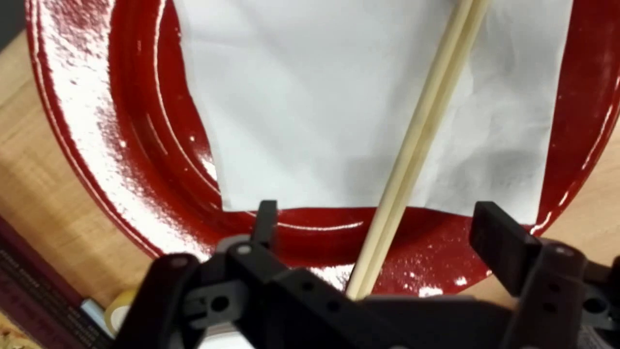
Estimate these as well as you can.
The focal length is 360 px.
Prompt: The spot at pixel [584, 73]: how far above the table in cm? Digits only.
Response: 2.0

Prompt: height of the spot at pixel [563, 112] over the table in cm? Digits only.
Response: 2.0

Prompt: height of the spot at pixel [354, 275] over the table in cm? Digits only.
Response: 2.6

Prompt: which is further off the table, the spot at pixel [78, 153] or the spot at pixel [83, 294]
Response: spot at pixel [78, 153]

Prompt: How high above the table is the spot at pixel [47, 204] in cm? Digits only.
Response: 0.0

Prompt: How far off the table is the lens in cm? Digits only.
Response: 18.0

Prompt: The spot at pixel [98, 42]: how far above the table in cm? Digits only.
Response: 1.7

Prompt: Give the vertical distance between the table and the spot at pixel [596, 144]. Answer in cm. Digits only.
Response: 2.4

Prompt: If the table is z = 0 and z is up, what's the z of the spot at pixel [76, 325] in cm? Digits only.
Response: 2.0

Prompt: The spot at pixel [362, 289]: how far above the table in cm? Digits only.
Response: 2.8

